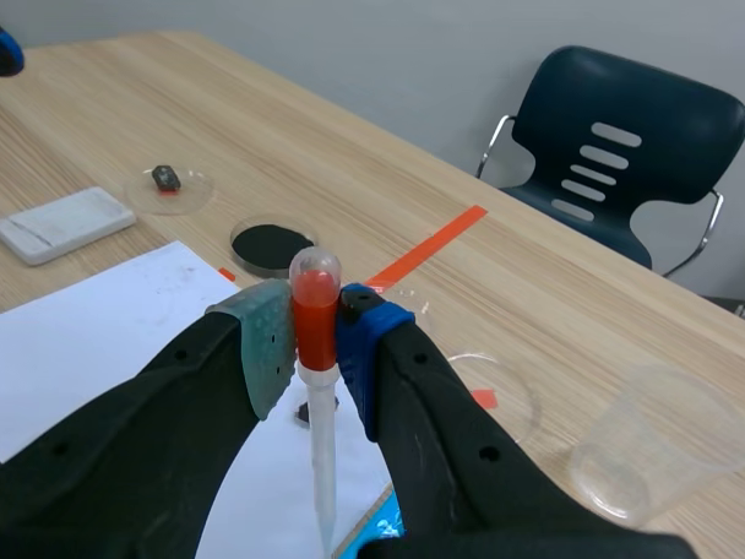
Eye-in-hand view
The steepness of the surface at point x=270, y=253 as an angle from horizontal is 3°.
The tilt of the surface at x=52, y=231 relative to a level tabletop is 3°.
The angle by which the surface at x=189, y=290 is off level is 1°.
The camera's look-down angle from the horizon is 41°.
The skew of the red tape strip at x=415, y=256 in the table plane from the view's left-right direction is 52°.
